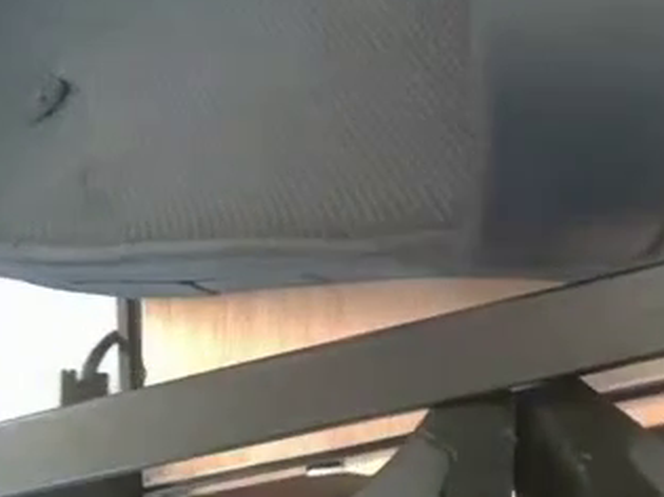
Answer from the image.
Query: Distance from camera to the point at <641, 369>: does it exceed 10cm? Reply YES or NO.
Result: NO
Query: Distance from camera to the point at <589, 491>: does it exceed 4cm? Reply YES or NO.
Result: YES
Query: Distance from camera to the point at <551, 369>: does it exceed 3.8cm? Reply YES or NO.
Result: YES
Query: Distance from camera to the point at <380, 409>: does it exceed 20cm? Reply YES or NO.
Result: NO
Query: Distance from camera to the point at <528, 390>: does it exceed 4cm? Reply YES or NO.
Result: YES
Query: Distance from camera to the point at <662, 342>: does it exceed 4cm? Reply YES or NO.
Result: YES
